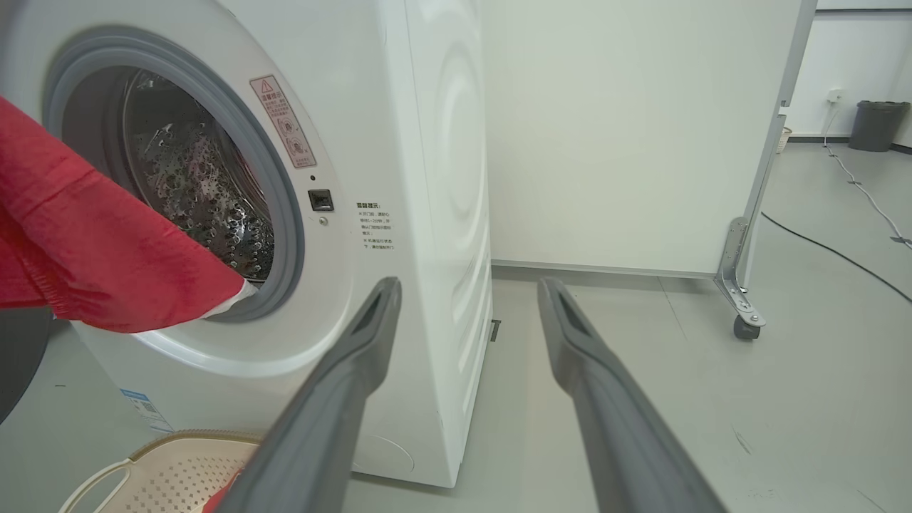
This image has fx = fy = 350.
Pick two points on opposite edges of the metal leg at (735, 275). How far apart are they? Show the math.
True span ~ 25.4 cm
Edges: (728, 233), (746, 339)
Span in the image = sqrt((746 - 728)**2 + (339 - 233)**2) = 108 px
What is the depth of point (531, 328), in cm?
86.6
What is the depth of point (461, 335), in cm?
51.7
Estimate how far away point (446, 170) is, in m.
0.402
